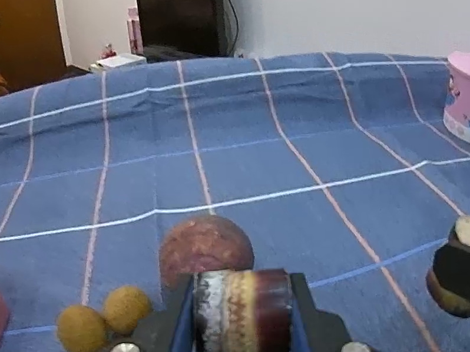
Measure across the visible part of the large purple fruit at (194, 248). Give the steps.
Real span ≈ 4.7 cm
Opposite edges: (159, 256), (247, 237)
Span in pixels = sqrt((247 - 159)^2 + (256 - 237)^2) = 90 px
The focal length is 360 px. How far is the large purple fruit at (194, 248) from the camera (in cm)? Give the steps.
Depth = focal length * real span / span in pixels = 360 * 4.7 / 90 = 18.8 cm
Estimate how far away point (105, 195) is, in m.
0.29
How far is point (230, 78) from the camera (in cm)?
38.1
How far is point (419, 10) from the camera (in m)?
0.92
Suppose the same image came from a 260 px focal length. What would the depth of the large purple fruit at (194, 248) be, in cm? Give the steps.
Depth = focal length * real span / span in pixels = 260 * 4.7 / 90 = 13.6 cm
